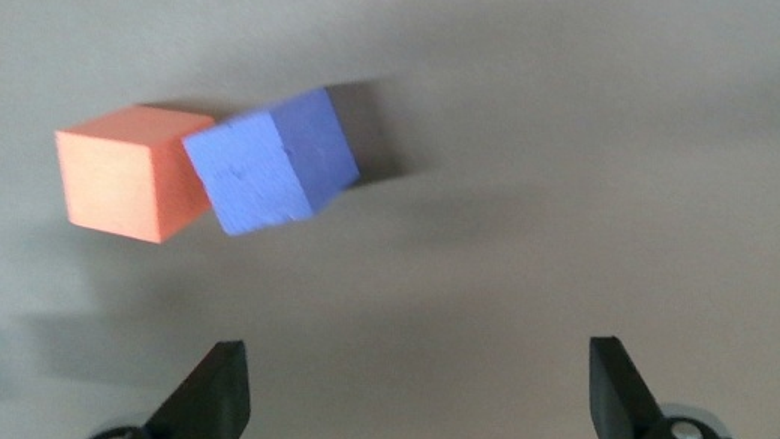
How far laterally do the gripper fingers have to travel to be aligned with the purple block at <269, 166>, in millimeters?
left 84 millimeters
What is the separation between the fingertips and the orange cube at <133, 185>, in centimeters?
about 23.6 centimeters
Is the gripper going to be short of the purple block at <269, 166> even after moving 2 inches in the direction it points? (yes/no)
yes
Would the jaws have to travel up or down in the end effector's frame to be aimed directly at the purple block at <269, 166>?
up
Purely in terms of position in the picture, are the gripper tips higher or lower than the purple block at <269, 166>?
lower
